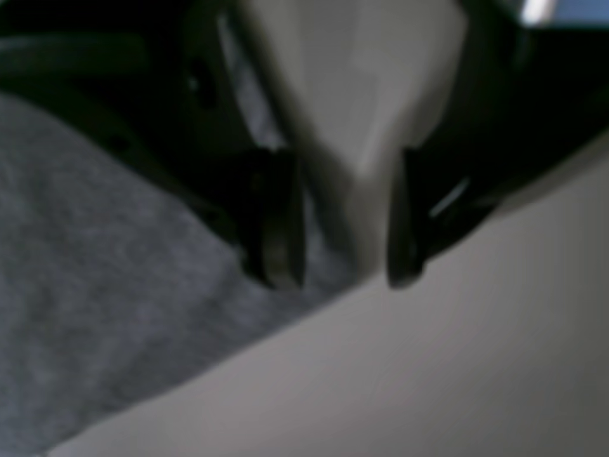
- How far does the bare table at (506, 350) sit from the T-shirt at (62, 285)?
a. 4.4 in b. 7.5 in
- b
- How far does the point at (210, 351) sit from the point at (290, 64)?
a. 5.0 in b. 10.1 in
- a
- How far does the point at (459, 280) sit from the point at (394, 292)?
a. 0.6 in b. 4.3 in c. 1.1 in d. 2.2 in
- c
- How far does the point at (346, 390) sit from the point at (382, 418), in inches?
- 0.8 in.
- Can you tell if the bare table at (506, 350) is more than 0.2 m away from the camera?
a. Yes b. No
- b
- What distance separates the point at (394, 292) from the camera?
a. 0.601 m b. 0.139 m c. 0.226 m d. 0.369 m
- b
